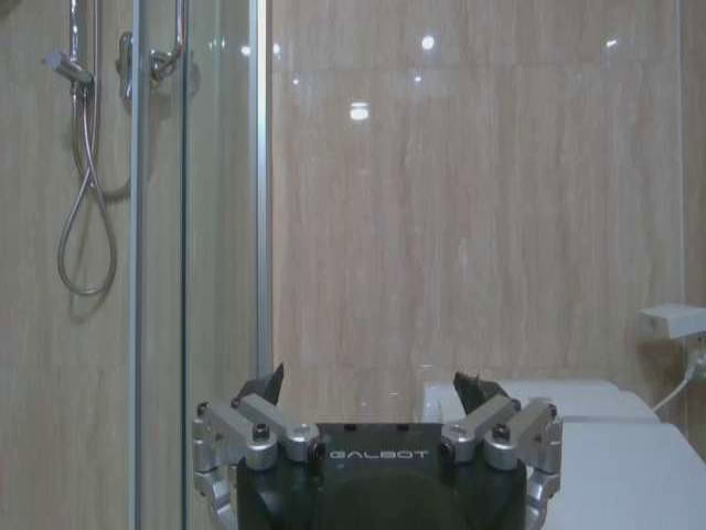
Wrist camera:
Operator: Let me know the depth of the spot at pixel (575, 39). (Unit: millimetres) Leave out the unit.
Robot: 893
Operator: Now find how far the spot at pixel (662, 33) is from the glossy wall tiles near (463, 220). (Unit: millimetres) Leave out the unit.
Robot: 613
Operator: in the picture how much farther away the spot at pixel (485, 295) is than the spot at pixel (214, 122)
(Unit: millimetres) Leave out the unit.
Robot: 209
Operator: How far is the spot at pixel (319, 354) from where the picture was taken in millimetres? Leave out the unit.
Robot: 837
Operator: Tell me how far into the scene the glossy wall tiles near (463, 220) sits, measured from the camera. (Unit: millimetres) Leave out the unit.
Robot: 868
Operator: What distance is the spot at pixel (528, 257) from the camera at in millimetres? Leave out the unit.
Robot: 856
Operator: depth from camera for the spot at pixel (662, 33)
(Unit: millimetres) Leave out the unit.
Robot: 876
Operator: How much distance separates the camera from the spot at pixel (659, 210) in millimetres? Leave out the unit.
Robot: 843
